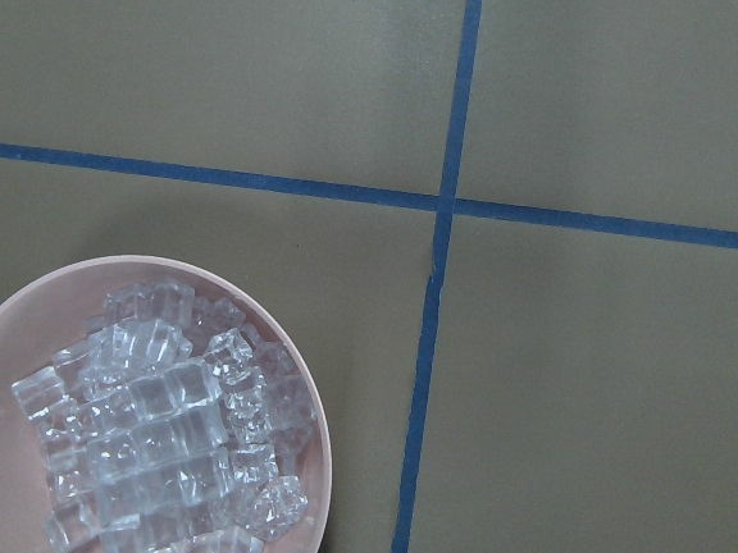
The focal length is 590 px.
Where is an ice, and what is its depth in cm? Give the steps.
Location: (73, 526)
Edge pixels: (48, 537), (94, 514)
Size in pixels = √((94 - 48)² + (537 - 514)²) = 51 px
Actual size ≈ 2.9 cm
Distance from the camera = focal length · actual size / size in pixels = 590 · 2.9 / 51 = 33.5 cm
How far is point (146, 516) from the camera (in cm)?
32.3
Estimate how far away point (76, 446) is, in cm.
34.0
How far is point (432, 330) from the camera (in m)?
0.368
